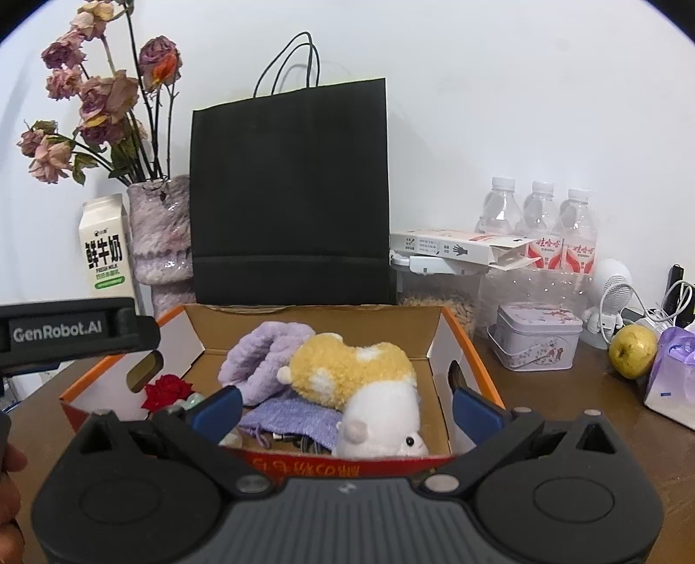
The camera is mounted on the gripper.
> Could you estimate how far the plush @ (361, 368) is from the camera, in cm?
I'd say 24.1 cm.
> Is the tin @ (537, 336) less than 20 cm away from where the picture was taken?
No.
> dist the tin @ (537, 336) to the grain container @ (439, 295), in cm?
It's about 12.8 cm.
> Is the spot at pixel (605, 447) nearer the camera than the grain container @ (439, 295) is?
Yes.
